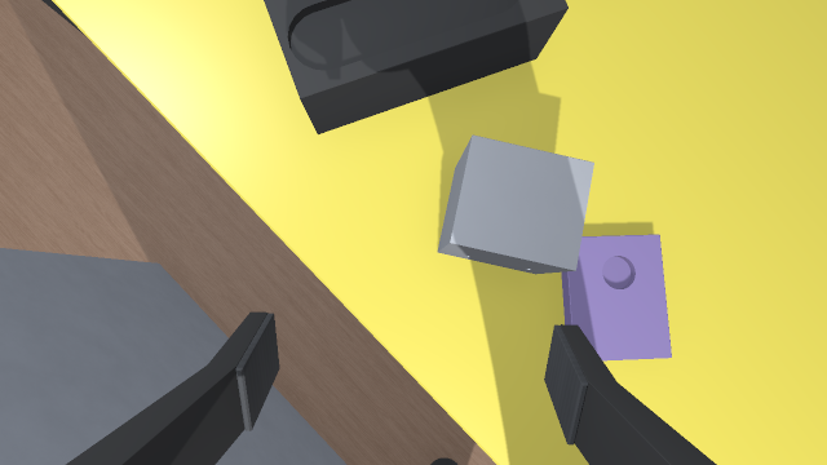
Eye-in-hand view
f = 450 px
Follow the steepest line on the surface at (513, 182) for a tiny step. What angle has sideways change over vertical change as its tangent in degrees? 90°.
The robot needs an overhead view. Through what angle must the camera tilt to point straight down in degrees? 7°.
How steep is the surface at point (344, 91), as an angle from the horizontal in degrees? 89°.
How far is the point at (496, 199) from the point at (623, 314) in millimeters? 164 mm.
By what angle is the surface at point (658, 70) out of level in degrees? 0°.
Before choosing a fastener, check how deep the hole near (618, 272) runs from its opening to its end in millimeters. 7 mm.
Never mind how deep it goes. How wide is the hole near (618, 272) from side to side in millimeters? 29 mm.
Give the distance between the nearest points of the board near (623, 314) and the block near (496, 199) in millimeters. 15 mm.
